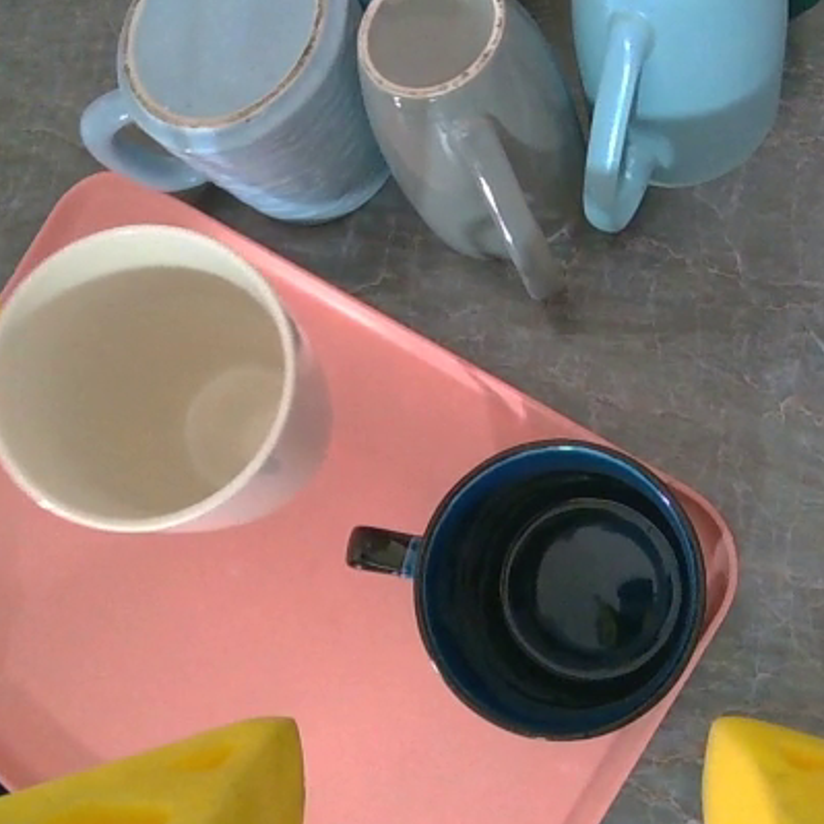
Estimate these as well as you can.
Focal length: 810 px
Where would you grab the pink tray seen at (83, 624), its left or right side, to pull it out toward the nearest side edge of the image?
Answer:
left
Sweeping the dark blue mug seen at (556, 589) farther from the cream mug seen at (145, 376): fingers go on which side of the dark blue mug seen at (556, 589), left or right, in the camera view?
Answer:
left
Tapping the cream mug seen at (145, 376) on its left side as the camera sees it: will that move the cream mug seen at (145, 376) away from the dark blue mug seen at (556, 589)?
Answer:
no
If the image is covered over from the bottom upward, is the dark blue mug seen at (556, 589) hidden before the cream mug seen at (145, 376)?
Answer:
yes
